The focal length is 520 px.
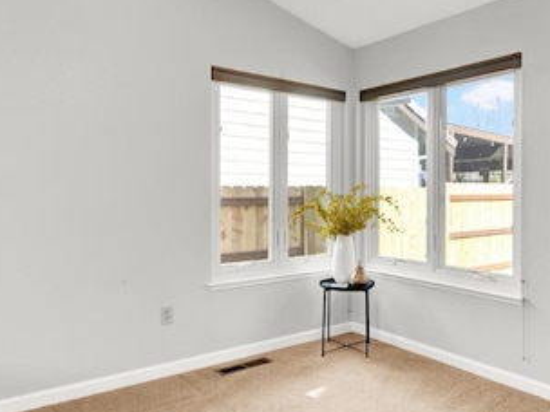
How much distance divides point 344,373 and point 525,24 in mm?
2475

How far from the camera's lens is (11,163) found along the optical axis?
3.05 meters

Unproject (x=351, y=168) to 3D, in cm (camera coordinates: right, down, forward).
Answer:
(66, -31, 425)

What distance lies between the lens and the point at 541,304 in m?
2.87

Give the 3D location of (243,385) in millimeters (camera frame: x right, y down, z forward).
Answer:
(-170, 1104, 3299)

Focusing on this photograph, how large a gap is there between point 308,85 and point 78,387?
2.54 m

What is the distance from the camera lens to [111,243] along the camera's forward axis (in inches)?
131

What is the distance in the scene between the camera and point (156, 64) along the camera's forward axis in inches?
135

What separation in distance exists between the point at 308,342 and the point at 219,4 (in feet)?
8.43

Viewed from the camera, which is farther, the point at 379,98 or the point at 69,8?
the point at 379,98

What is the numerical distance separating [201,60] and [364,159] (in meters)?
1.51

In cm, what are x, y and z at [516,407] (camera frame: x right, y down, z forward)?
(135, 112, 276)

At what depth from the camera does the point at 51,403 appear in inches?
125

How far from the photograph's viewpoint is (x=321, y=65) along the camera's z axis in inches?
161

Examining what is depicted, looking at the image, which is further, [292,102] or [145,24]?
[292,102]

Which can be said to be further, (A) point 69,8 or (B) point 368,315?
(B) point 368,315

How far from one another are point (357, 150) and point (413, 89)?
0.73 m

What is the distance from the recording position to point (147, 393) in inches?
129

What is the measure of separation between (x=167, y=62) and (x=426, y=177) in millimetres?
1970

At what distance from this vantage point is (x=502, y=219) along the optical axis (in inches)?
125

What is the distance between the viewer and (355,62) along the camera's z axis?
4.26 meters
